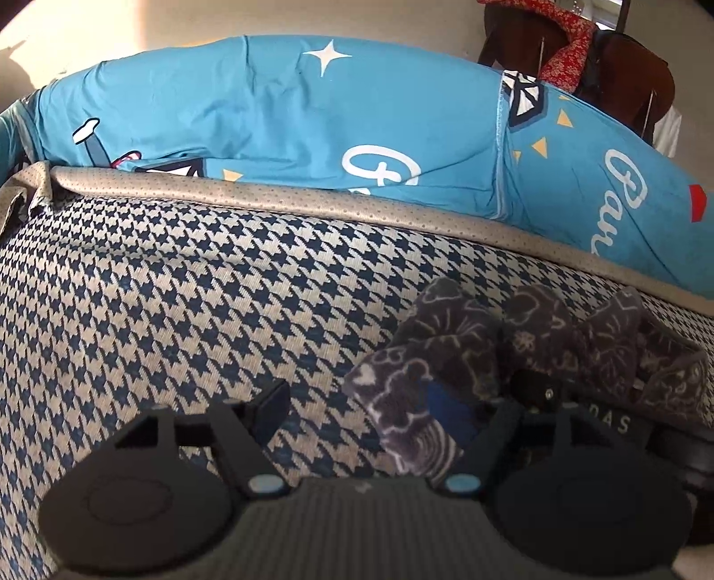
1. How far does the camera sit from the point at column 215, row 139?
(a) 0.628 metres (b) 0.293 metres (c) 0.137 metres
b
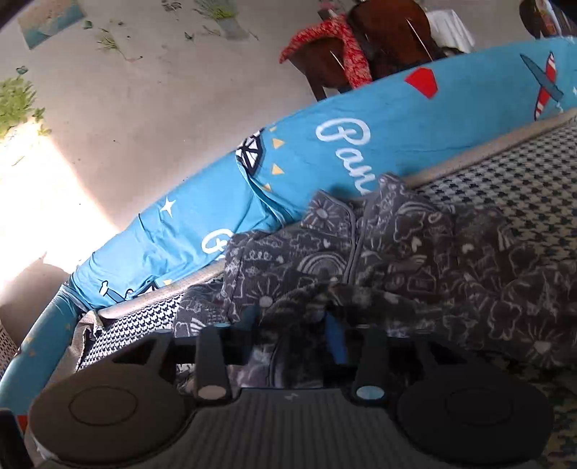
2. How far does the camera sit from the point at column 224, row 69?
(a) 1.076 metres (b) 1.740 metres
a
